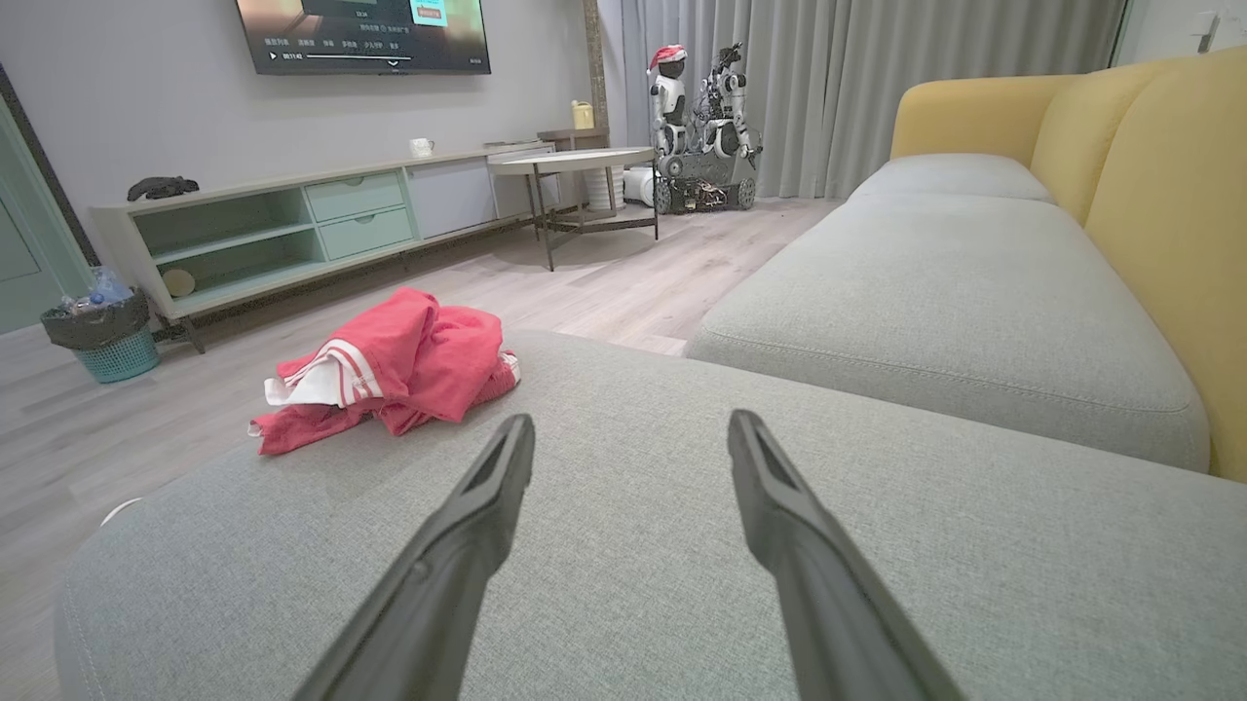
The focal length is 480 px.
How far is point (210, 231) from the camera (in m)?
1.79
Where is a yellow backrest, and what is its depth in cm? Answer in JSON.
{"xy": [1093, 100], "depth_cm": 122.9}
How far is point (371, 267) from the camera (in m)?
2.46
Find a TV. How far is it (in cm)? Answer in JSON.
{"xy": [314, 37], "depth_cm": 189.4}
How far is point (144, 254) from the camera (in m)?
1.42
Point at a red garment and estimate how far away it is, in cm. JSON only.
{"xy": [413, 349], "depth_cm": 37.2}
